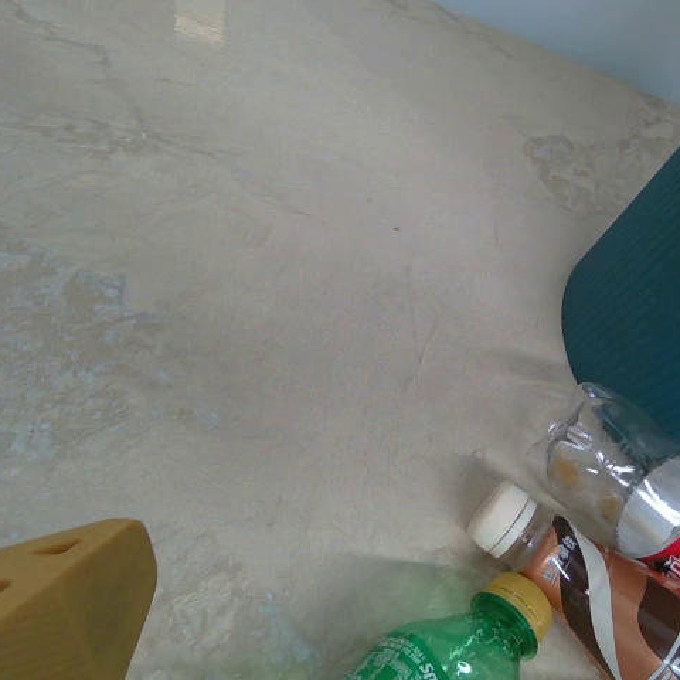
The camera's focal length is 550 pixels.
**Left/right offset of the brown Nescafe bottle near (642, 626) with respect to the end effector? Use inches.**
About 3.5 inches to the right, I think.

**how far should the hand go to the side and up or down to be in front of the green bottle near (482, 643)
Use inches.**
Just 0.9 inches to the right and 4.8 inches down.

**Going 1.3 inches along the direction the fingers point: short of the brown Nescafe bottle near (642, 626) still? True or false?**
True.

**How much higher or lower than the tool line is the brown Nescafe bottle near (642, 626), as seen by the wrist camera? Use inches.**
Approximately 5.2 inches down.

